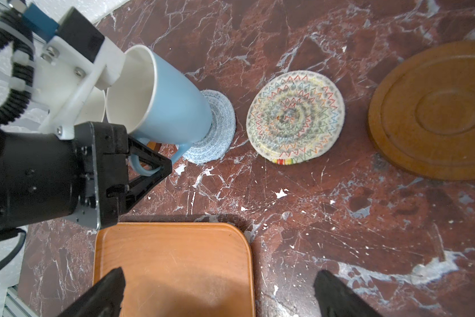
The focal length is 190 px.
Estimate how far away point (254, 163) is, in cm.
24.6
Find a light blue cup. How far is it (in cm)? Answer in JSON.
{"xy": [163, 109], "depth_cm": 17.8}
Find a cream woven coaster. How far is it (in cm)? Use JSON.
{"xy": [295, 117], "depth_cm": 22.2}
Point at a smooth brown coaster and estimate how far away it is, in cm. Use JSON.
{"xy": [437, 111], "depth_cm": 16.4}
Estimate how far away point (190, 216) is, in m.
0.28
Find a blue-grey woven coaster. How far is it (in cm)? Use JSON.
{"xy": [214, 135], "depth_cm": 27.4}
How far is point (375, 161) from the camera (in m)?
0.19
